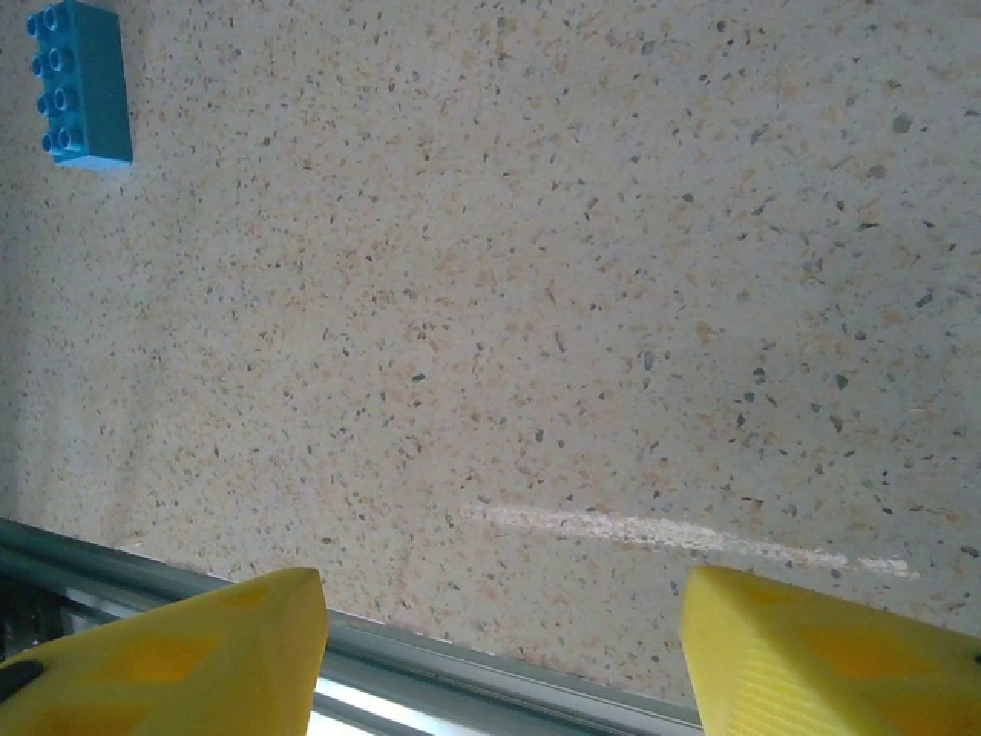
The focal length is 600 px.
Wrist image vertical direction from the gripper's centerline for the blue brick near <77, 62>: up
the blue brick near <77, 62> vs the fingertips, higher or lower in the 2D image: higher
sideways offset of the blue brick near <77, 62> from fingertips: left by 0.179 metres
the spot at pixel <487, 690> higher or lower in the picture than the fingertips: lower
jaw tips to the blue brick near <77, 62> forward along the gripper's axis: 0.216 metres
